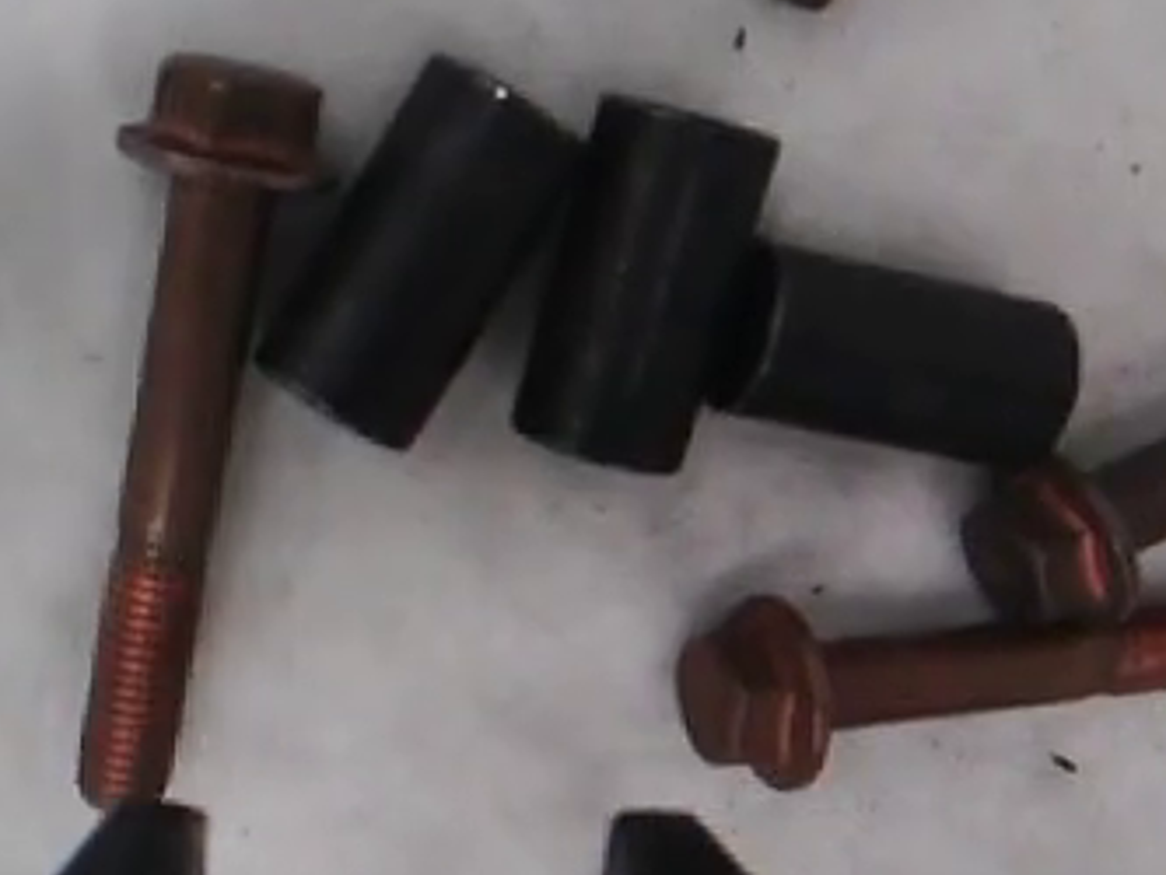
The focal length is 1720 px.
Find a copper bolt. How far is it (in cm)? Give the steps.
Position in the image: (225, 134)
Edges: (184, 703), (226, 60)
Size in pixels = sqrt((226 - 184)^2 + (703 - 60)^2) = 644 px
Actual size: about 6.2 cm
Depth = focal length * actual size / size in pixels = 1720 * 6.2 / 644 = 16.6 cm
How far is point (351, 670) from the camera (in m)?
0.184
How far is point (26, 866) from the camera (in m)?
0.183
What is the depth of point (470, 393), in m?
0.178
